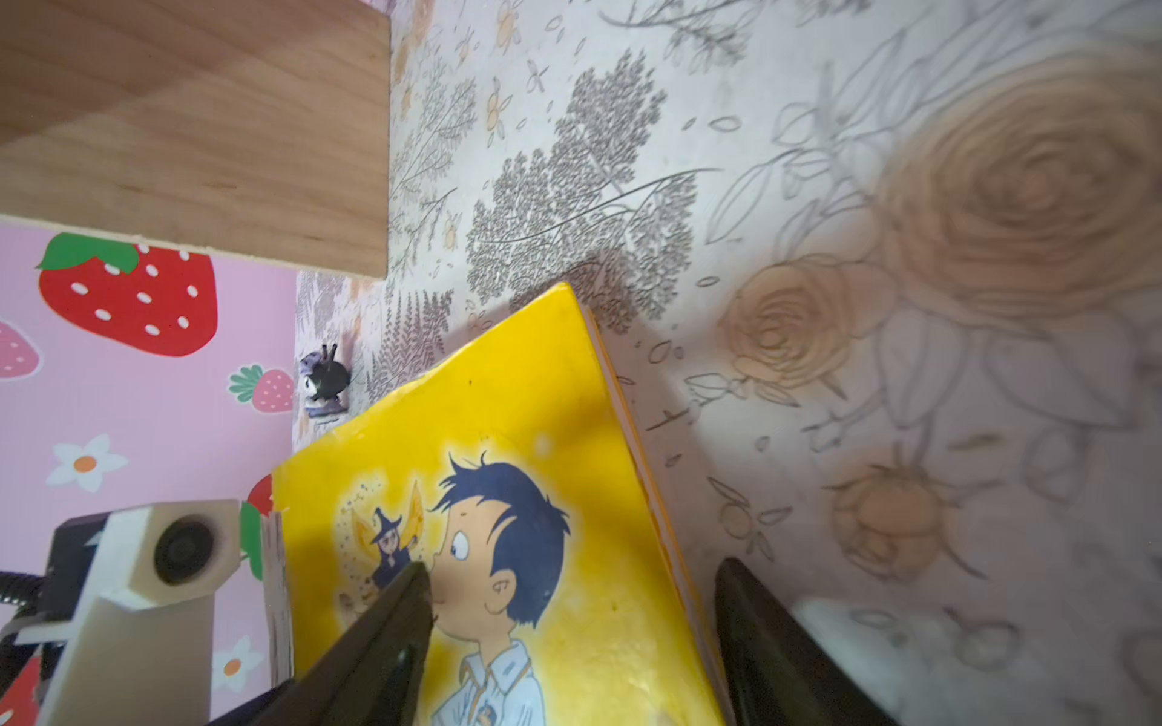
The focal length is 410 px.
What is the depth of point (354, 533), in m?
0.158
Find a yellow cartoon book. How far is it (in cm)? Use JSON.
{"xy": [486, 477], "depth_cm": 12.5}
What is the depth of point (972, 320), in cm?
6.8
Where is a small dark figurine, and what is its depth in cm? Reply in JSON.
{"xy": [324, 374], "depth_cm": 35.0}
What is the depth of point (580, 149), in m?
0.145
